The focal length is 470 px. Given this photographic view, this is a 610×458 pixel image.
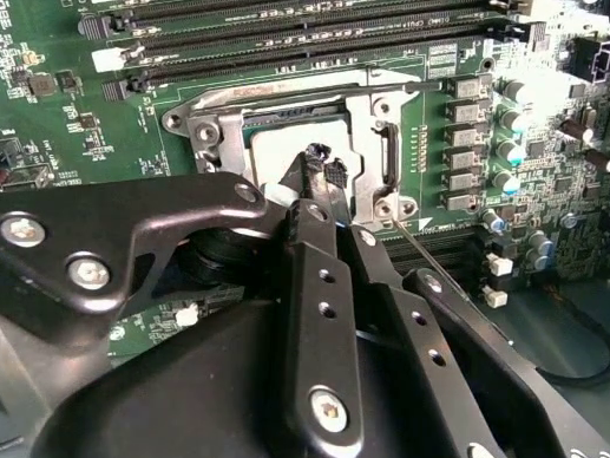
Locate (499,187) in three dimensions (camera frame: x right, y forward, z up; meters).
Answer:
(0.087, 0.212, 0.019)

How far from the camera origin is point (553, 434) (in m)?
0.085

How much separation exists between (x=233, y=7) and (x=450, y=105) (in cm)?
9.4

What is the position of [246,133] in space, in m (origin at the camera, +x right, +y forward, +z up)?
(-0.023, 0.181, 0.037)

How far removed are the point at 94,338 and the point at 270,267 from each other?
5.0cm

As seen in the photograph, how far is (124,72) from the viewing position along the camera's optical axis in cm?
16.4

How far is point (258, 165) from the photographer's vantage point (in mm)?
185

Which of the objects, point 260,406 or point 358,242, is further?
point 358,242

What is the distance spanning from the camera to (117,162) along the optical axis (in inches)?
7.22

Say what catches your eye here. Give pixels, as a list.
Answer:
- thin metal rod (432, 261)

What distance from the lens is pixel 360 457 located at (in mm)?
68

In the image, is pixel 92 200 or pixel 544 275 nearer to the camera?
pixel 92 200

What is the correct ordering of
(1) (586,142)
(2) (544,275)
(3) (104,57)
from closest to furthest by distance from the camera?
1. (3) (104,57)
2. (1) (586,142)
3. (2) (544,275)

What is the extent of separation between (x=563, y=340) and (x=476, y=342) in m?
0.152

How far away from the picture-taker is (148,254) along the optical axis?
9.2cm

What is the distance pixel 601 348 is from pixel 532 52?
0.137 meters

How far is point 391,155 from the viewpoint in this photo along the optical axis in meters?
0.196

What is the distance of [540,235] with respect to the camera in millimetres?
234
